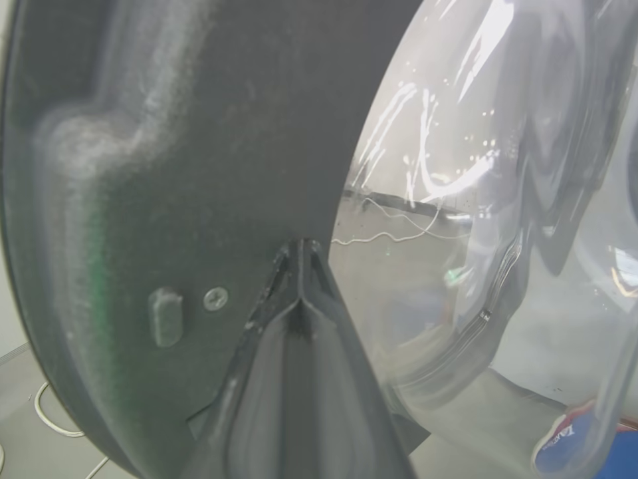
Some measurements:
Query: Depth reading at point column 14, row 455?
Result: about 24.0 in
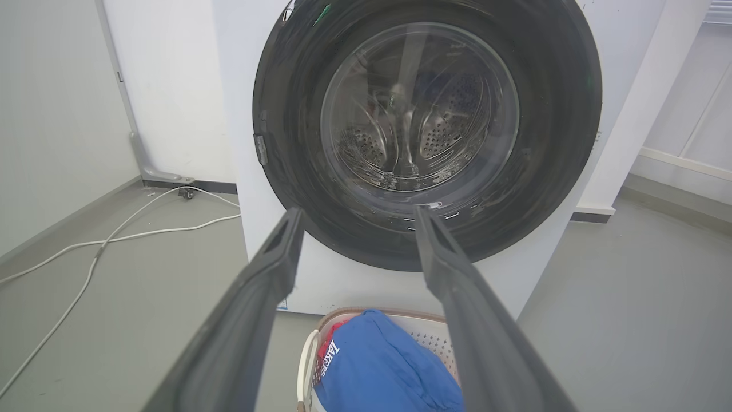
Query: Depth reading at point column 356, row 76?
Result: about 16.9 in
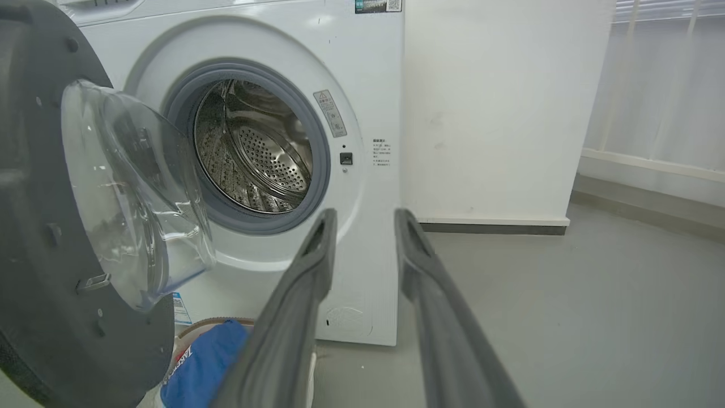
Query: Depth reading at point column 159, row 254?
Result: about 11.6 in
